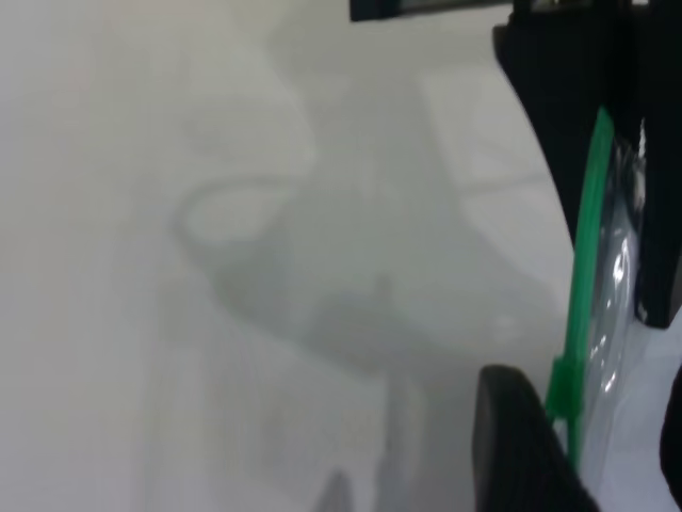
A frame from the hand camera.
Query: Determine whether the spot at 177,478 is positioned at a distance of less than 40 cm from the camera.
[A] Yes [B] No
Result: [A]
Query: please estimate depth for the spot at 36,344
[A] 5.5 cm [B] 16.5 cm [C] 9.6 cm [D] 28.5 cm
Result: [D]
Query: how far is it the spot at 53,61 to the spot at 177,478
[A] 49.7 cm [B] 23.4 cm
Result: [B]
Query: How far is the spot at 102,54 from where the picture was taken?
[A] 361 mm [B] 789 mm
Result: [A]
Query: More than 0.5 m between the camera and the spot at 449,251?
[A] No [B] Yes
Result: [A]
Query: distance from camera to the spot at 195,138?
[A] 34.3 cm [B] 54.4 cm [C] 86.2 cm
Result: [A]
